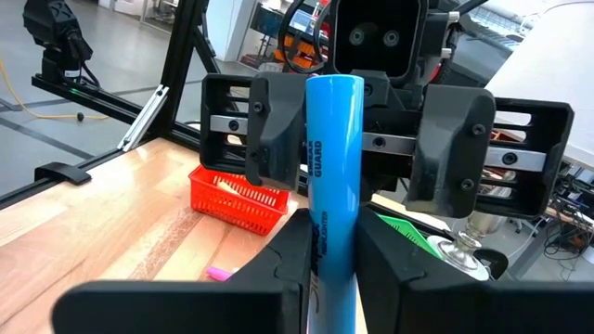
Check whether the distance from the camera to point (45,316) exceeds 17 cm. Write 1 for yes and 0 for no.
1
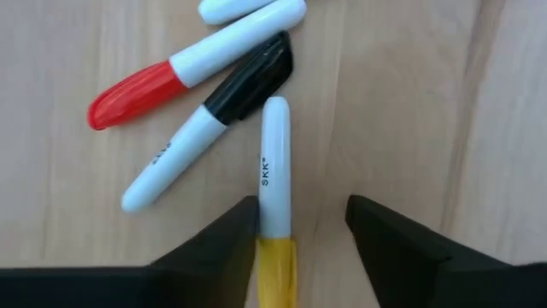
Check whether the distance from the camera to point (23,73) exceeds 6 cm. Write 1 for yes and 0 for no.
1
